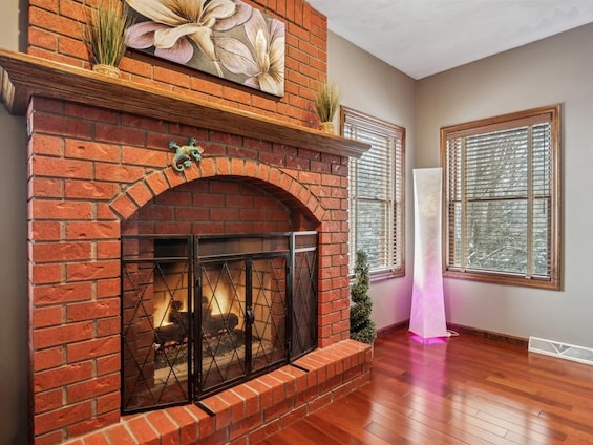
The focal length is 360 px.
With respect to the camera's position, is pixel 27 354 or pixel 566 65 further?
pixel 566 65

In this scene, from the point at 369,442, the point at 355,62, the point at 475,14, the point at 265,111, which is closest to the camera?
the point at 369,442

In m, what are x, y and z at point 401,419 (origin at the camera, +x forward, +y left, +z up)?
(2.07, -0.61, -1.14)

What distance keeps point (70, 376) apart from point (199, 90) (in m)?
1.52

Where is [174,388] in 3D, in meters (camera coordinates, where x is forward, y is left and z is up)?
(1.86, 0.62, -0.86)

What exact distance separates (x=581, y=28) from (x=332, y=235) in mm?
2727

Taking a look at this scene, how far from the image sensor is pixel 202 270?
1900 mm

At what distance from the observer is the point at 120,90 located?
5.02 ft

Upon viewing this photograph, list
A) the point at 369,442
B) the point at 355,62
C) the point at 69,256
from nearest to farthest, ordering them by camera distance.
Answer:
the point at 69,256 < the point at 369,442 < the point at 355,62

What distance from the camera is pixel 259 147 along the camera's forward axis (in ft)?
7.08

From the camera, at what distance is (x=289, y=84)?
2.47 m

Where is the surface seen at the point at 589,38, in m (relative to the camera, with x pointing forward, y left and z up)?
(2.90, -2.40, 1.51)

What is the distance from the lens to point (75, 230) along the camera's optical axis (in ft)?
5.02

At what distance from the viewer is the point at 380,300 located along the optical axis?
3.54m

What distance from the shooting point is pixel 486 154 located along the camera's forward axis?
351cm

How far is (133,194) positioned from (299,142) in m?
1.06

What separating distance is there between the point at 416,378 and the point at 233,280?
156 cm

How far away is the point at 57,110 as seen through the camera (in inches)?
58.9

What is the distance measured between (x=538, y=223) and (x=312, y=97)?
2.33 meters

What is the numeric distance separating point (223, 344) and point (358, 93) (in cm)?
247

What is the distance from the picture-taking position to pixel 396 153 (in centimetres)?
377

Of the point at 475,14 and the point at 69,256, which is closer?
the point at 69,256

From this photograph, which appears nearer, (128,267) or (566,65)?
(128,267)
